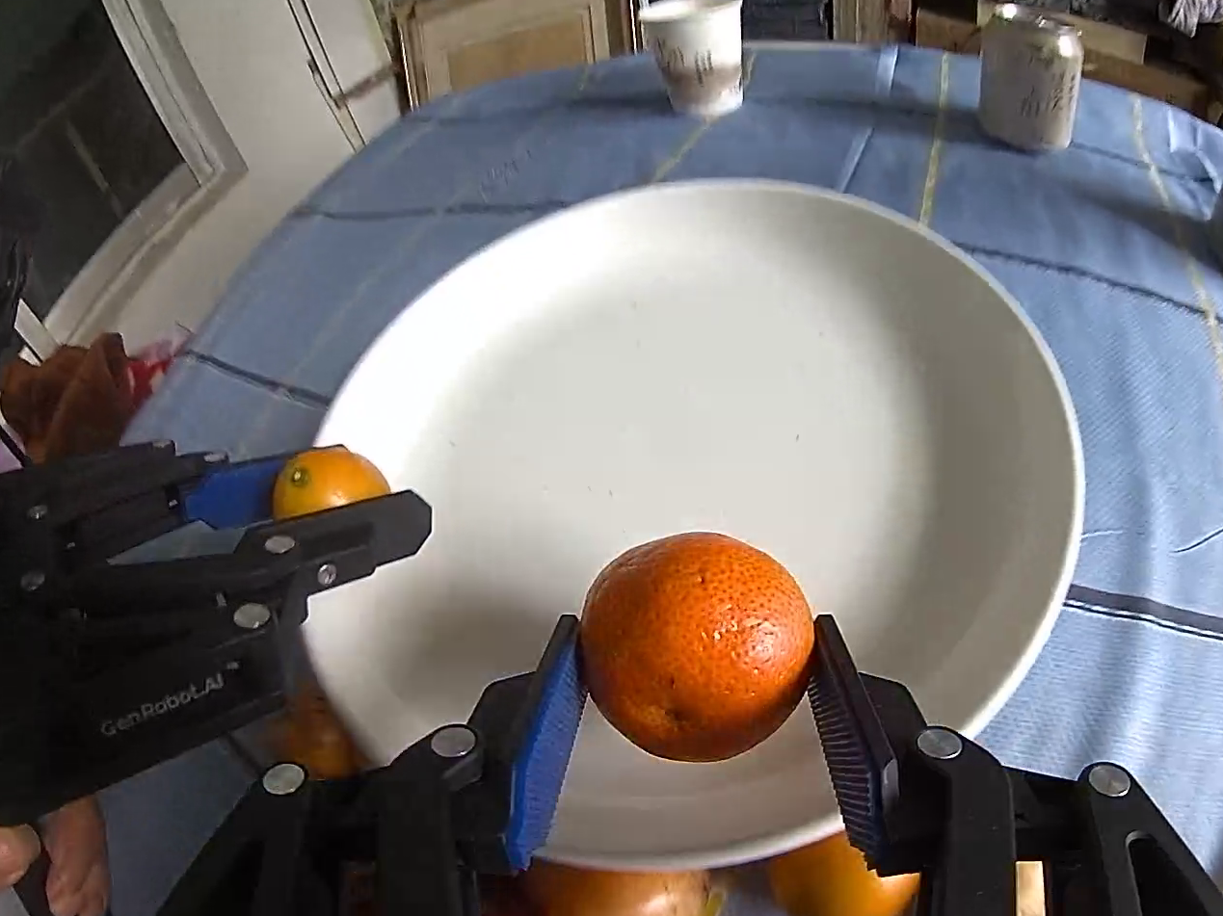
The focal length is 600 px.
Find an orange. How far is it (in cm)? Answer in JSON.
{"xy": [698, 630], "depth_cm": 9.9}
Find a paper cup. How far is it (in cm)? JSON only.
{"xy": [693, 34], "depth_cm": 30.9}
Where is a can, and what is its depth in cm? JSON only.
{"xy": [1030, 56], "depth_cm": 23.7}
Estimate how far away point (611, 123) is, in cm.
38.4
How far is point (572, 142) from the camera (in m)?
0.376
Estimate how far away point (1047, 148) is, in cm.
28.4
